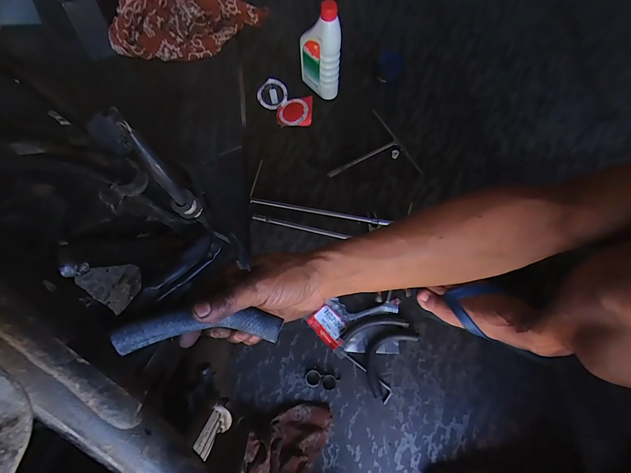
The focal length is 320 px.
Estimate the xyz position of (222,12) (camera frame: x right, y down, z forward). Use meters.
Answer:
(-0.126, -0.302, 0.432)

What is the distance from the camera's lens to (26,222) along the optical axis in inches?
4.79

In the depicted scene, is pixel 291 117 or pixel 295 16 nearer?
pixel 291 117

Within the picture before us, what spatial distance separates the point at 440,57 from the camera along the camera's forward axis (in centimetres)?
74.3

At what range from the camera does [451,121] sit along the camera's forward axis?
70.2cm

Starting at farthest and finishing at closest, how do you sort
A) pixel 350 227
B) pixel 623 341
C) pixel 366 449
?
1. pixel 350 227
2. pixel 366 449
3. pixel 623 341

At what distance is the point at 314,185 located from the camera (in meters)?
0.671

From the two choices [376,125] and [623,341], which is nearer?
[623,341]

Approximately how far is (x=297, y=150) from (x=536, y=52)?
0.639 metres

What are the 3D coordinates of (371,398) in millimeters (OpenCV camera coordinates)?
(93, 270, 534)

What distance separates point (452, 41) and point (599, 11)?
1.233 ft

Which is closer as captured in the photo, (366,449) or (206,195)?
(206,195)

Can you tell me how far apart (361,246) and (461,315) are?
1.016ft

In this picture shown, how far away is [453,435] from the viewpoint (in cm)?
51.2

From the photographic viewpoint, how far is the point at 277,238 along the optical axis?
630mm

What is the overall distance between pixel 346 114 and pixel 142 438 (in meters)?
0.704

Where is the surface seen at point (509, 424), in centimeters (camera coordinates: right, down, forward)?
(31.1, 30.1, 51.3)

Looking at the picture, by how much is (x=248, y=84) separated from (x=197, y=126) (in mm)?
496

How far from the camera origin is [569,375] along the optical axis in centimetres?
53.0

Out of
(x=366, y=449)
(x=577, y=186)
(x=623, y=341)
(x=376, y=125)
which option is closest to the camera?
(x=623, y=341)

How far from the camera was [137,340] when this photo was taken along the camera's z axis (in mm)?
245

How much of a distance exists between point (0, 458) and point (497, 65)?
3.251ft

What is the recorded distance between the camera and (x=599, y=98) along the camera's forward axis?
719mm
